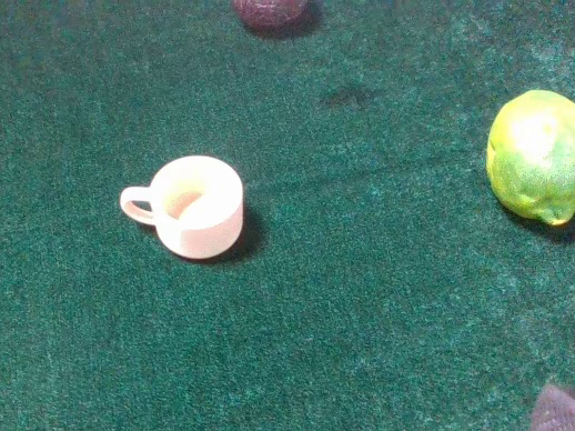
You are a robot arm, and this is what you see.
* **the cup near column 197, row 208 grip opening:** 6.5cm
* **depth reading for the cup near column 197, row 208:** 44.3cm
